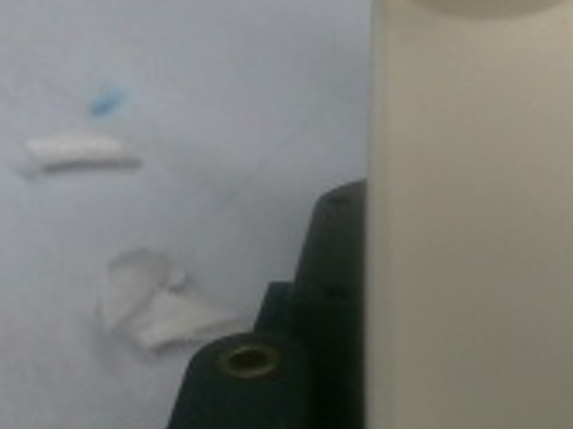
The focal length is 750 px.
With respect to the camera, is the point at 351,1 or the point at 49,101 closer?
the point at 49,101

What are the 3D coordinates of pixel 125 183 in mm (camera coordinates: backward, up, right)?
(-199, 8, -40)

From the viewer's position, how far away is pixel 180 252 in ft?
0.613

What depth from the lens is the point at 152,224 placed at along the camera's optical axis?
7.55 inches

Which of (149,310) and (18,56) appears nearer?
(149,310)

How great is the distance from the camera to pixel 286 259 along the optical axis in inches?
7.37

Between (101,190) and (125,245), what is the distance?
0.061 feet

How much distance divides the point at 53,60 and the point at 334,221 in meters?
0.154

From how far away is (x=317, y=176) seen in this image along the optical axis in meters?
0.205

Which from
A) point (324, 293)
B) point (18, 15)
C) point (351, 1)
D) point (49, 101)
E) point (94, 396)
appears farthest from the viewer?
point (351, 1)

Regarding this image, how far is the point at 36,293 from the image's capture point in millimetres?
177

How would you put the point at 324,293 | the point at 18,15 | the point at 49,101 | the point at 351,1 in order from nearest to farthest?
the point at 324,293 < the point at 49,101 < the point at 18,15 < the point at 351,1

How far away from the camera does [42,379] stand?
16.4 centimetres

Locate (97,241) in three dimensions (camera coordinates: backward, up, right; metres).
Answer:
(-0.187, -0.007, -0.044)

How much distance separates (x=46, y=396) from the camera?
0.533 feet

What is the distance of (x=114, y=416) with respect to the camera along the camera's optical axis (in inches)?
6.31

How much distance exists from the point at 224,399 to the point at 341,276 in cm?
2.3

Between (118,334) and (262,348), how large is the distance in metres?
0.102

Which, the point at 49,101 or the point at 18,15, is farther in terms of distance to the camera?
the point at 18,15

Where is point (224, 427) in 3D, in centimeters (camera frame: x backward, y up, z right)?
(-6.6, -1.8, -0.5)

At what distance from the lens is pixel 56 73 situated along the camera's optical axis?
223 millimetres

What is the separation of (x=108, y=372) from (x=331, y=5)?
0.481 feet
